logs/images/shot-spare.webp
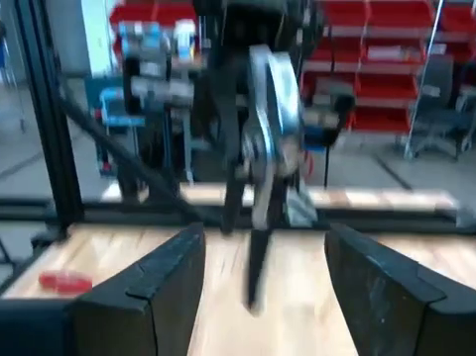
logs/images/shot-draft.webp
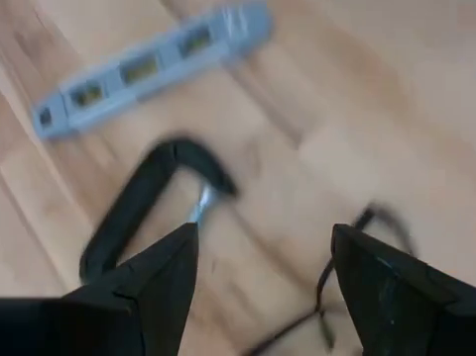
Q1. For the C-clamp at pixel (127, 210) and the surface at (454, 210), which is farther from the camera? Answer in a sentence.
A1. The C-clamp at pixel (127, 210) is deeper.

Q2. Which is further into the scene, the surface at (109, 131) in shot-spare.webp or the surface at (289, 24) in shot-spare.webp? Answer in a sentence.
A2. I think the surface at (109, 131) in shot-spare.webp.

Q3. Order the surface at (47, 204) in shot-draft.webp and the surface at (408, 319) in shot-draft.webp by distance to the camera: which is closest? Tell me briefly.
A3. The surface at (408, 319) in shot-draft.webp, I think.

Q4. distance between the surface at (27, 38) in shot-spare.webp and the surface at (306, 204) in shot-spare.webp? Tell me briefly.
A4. Roughly 1.7 ft.

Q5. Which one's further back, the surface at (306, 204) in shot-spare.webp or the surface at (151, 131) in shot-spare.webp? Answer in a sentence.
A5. That would be the surface at (151, 131) in shot-spare.webp.

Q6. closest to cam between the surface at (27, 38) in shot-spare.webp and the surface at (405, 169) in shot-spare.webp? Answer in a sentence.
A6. The nearer one is the surface at (27, 38) in shot-spare.webp.

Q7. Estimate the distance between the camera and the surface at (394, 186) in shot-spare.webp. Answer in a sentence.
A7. It's 8.8 ft away.

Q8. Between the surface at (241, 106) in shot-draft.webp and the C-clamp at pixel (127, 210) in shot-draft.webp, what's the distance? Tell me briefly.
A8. Somewhere around 0.4 ft.

